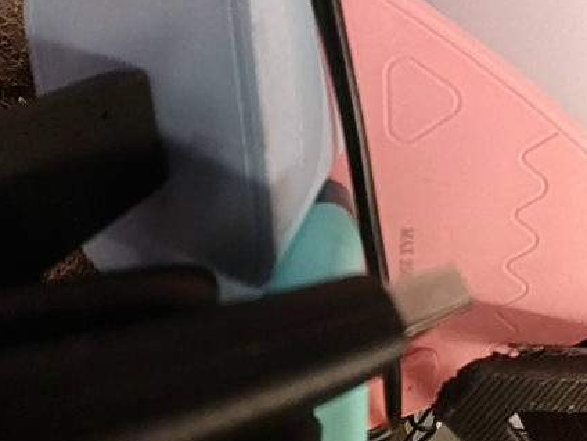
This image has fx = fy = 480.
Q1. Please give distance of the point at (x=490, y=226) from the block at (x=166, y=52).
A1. 3.0 in.

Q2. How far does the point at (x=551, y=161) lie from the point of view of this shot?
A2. 3.6 in.

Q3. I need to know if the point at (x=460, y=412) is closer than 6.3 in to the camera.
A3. Yes.

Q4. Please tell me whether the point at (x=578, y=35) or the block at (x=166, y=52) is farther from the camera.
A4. The point at (x=578, y=35).

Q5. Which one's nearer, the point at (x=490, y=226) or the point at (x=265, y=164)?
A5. The point at (x=265, y=164).

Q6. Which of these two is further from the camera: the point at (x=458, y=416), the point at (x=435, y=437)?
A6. The point at (x=435, y=437).

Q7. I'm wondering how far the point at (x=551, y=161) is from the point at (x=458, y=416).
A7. 2.2 in.

